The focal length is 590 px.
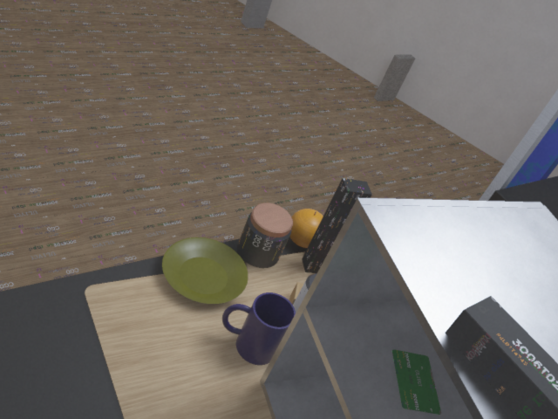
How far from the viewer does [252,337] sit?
90.6 centimetres

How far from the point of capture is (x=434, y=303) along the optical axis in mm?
587

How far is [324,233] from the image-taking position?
106.2cm

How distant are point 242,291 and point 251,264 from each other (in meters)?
0.081

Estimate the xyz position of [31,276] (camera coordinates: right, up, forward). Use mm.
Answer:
(-841, -227, 2026)

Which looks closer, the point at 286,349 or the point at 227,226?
the point at 286,349

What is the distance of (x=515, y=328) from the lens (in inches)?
21.22

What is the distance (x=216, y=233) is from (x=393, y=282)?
169.9 cm

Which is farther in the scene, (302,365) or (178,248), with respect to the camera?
(178,248)

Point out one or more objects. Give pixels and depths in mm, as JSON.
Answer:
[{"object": "plate", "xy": [205, 271], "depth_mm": 1046}, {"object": "box", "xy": [333, 222], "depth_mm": 1043}, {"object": "card", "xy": [416, 382], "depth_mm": 751}, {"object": "mug", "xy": [258, 333], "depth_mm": 895}]

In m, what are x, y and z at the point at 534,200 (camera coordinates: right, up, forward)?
(0.957, 0.034, 2.196)

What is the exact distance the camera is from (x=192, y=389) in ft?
2.864

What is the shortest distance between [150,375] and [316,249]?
379 millimetres

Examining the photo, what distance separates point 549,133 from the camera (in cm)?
262.5

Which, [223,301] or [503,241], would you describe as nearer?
[503,241]

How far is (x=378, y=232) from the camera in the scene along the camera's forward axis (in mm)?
642

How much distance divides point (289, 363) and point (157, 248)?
149.5 centimetres

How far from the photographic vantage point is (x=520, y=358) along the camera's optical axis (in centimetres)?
51.2
